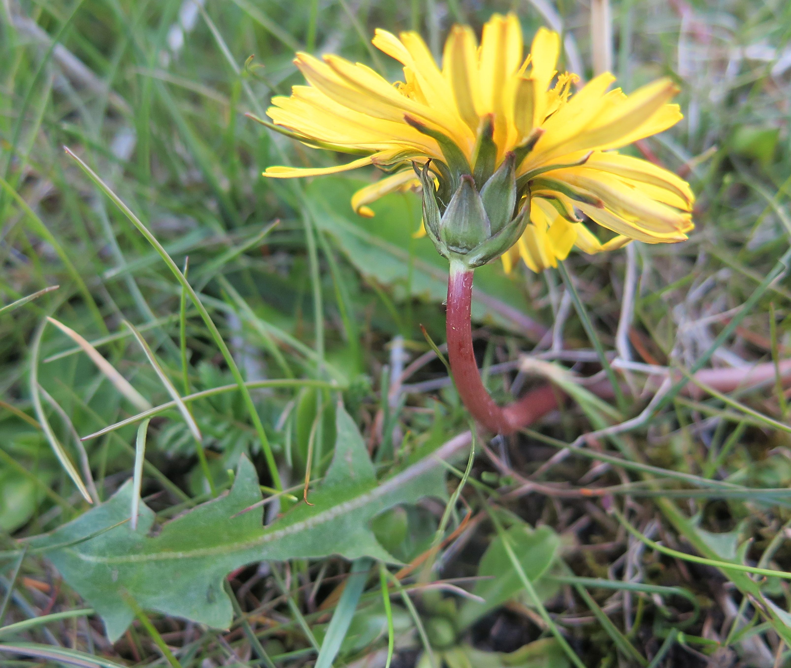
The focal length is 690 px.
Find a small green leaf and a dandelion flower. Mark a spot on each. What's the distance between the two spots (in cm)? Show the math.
Small green leaf: pixel (504, 573), depth ~ 7.1 cm
Dandelion flower: pixel (492, 160), depth ~ 5.8 cm
Offset in the image plane ~ 3.9 cm
Depth offset = 7.1 - 5.8 = 1.3 cm
Distance = sqrt(offset in the image plane**2 + depth offset**2) = sqrt(3.9**2 + 1.3**2) = 4.1 cm
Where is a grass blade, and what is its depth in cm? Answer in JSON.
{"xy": [202, 313], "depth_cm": 6.4}
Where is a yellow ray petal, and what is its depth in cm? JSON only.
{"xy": [625, 199], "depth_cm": 5.7}
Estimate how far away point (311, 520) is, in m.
0.070
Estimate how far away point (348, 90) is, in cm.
5.6
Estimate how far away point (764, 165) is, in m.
0.099
